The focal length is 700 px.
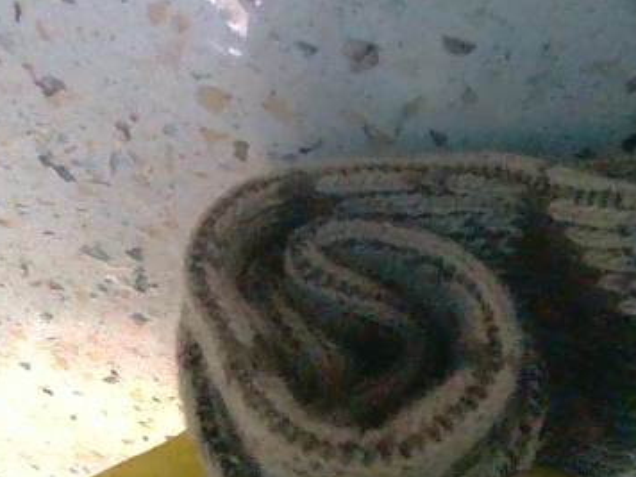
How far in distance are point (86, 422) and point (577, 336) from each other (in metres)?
0.102

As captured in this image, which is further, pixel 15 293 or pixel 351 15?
pixel 15 293

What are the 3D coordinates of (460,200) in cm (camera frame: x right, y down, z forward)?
(1.5, -0.4, 7.2)

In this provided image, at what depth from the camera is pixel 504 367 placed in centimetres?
6.4

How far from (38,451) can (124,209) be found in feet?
0.291

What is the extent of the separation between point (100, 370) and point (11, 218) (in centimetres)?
3.7

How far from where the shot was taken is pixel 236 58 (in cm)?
7.0

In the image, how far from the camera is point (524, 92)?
0.066 meters

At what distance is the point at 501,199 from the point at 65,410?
0.103 m

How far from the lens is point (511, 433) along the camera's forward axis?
2.53 inches

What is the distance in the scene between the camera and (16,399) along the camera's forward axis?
0.139m

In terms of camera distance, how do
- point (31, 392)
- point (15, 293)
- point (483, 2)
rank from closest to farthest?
point (483, 2)
point (15, 293)
point (31, 392)

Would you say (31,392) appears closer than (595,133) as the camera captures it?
No

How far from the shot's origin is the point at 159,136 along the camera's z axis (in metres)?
0.080

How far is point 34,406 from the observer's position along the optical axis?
13.9 centimetres

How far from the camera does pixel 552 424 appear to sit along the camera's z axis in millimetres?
81

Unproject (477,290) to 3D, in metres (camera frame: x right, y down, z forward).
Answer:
(0.016, 0.005, 0.069)

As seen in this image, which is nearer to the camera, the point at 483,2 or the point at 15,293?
the point at 483,2

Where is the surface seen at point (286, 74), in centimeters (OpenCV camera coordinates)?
(-0.3, -1.7, 7.1)

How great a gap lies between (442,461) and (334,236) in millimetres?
27

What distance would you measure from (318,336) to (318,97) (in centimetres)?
2.6

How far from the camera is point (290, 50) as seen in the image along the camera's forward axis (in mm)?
69

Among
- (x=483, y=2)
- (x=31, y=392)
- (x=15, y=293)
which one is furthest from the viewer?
(x=31, y=392)
